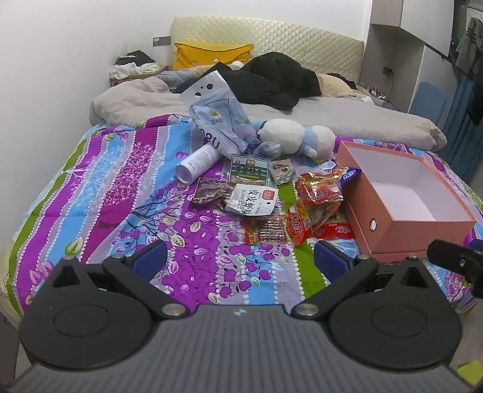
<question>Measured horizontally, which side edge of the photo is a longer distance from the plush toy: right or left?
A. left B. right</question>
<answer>A</answer>
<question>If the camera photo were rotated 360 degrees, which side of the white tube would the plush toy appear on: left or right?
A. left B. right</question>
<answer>B</answer>
